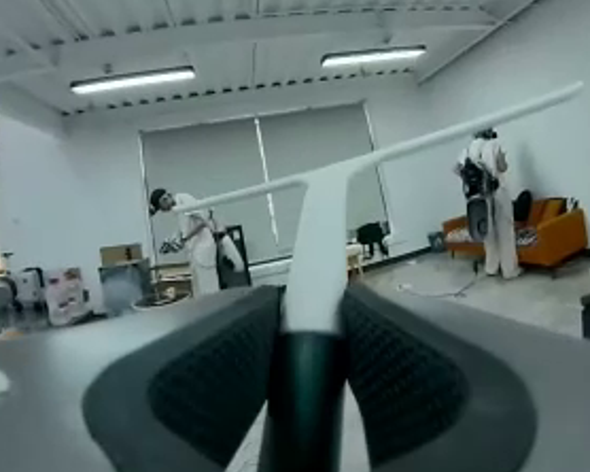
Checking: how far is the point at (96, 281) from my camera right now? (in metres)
I'd estimate 4.60 m.

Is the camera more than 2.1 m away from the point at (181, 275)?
yes

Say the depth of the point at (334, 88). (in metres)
Close to 4.79 m.

